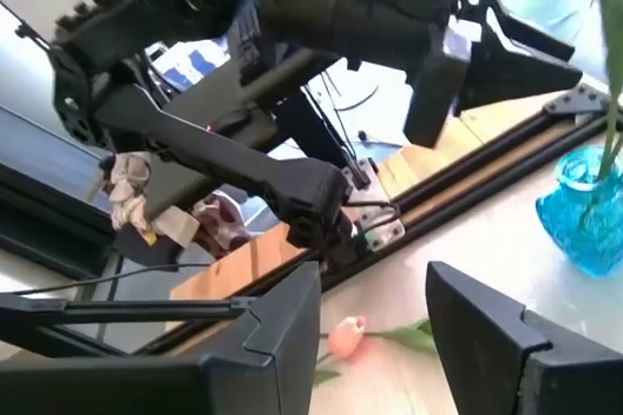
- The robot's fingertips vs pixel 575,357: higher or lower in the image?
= higher
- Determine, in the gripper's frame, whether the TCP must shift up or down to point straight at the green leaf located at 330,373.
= down
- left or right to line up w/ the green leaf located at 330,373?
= left
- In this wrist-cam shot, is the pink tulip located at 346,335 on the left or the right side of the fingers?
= left
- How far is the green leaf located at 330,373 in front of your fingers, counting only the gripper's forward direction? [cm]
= 25.3
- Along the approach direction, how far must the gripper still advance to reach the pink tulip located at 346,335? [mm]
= 262
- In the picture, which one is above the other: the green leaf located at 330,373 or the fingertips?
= the fingertips
